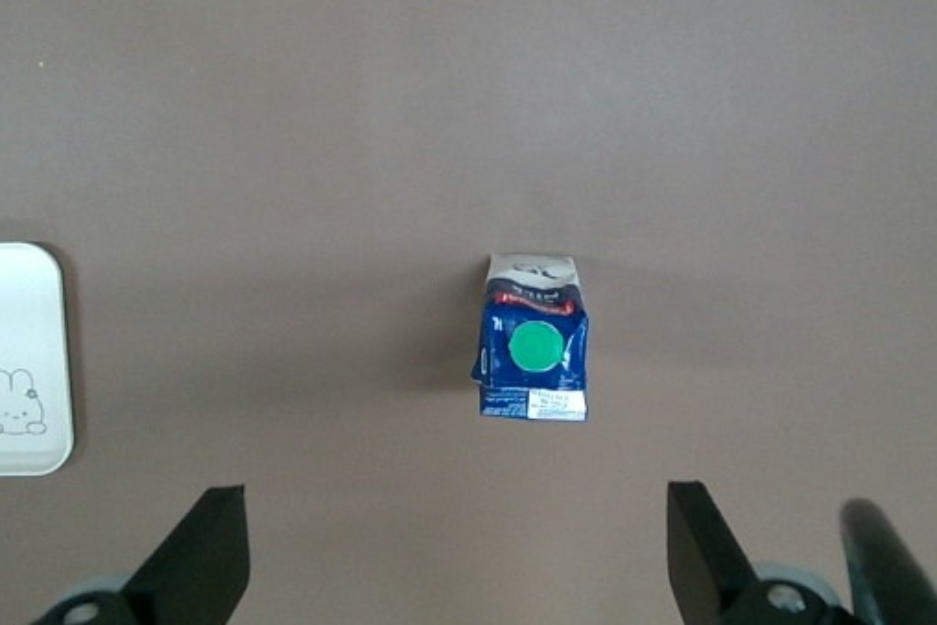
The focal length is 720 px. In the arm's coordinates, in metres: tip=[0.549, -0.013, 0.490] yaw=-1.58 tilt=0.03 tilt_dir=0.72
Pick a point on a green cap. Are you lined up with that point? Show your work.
Green cap: pixel (533, 343)
Where the gripper would land: (498, 249)
Offset right in the image ≈ 0.026 m
Offset up in the image ≈ -0.038 m
Image right, in the arm's axes = (cos(yaw), sin(yaw)) = (cos(-1.58), sin(-1.58)) = (-0.009, -1.000)
Image up, in the arm's axes = (-sin(yaw), cos(yaw)) = (1.000, -0.009)
Move = offset right · image right + offset up · image up = 0.026 · (-0.009, -1.000) + (-0.038) · (1.000, -0.009) = (-0.038, -0.026) m
New position = tip + move = (0.549, -0.013) + (-0.038, -0.026) = (0.511, -0.039) m
Length of the move = √((-0.038)² + (-0.026)²) = 0.046 m
Lined up (within 0.02 m)? 0.046 ≥ 0.02, so no
